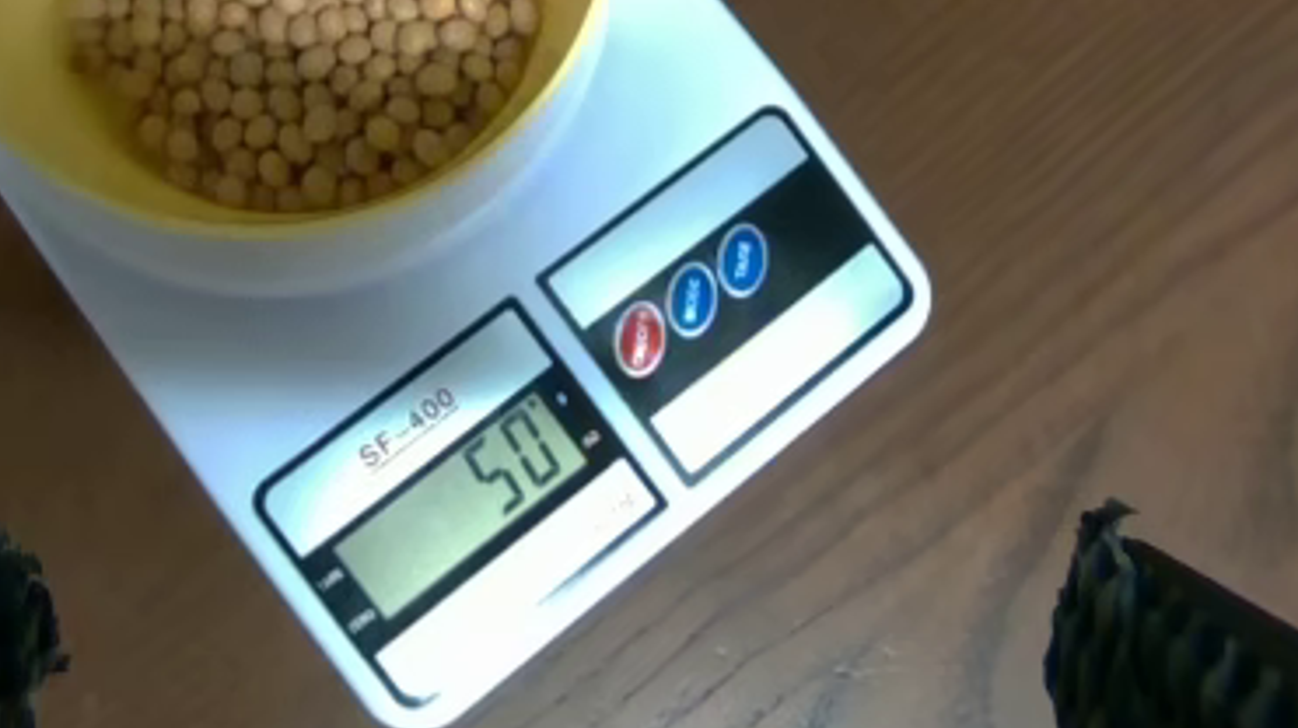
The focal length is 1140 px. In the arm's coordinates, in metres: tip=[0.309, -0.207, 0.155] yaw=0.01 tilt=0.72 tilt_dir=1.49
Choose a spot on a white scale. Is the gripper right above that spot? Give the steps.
White scale: pixel (463, 428)
Going straight down, the gripper lands at: (500, 546)
Offset right in the image ≈ -0.008 m
Offset up in the image ≈ 0.024 m
Image right, in the arm's axes = (cos(yaw), sin(yaw)) = (cos(0.01), sin(0.01)) = (1.000, 0.010)
Image up, in the arm's axes = (-sin(yaw), cos(yaw)) = (-0.010, 1.000)
Move = offset right · image right + offset up · image up = -0.008 · (1.000, 0.010) + 0.024 · (-0.010, 1.000) = (-0.008, 0.024) m
New position = tip + move = (0.309, -0.207) + (-0.008, 0.024) = (0.301, -0.183) m
Distance to move = √((-0.008)² + 0.024²) = 0.025 m
Lined up (within 0.02 m)? 0.025 ≥ 0.02, so no
